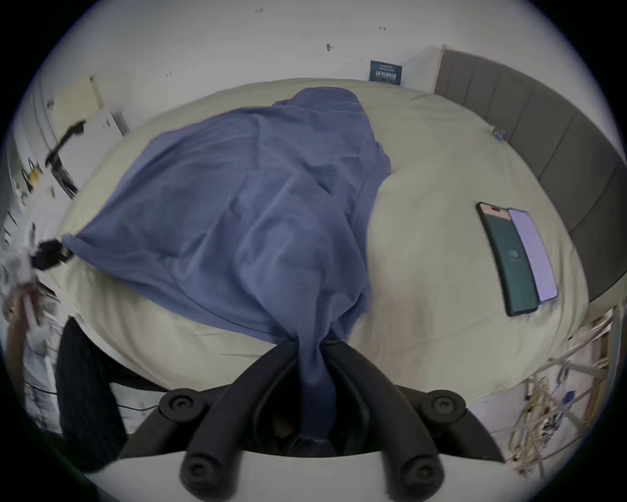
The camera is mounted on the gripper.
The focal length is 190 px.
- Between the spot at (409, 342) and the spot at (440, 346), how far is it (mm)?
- 33 mm
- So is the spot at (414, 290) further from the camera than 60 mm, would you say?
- yes
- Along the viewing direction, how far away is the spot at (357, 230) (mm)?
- 175 mm
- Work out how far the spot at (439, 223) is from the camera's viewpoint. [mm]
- 181 mm
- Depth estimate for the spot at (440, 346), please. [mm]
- 122 mm
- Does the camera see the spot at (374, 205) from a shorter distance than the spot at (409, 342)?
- no
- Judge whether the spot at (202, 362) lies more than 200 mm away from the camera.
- no
